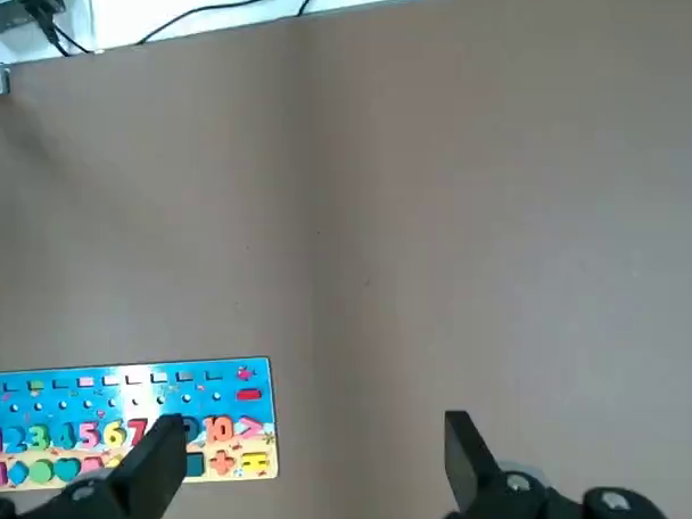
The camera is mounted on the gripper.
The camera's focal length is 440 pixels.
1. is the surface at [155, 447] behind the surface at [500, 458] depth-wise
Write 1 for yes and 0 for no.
0
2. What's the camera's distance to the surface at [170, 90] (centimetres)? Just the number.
63.1
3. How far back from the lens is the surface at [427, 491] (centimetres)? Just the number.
62.9
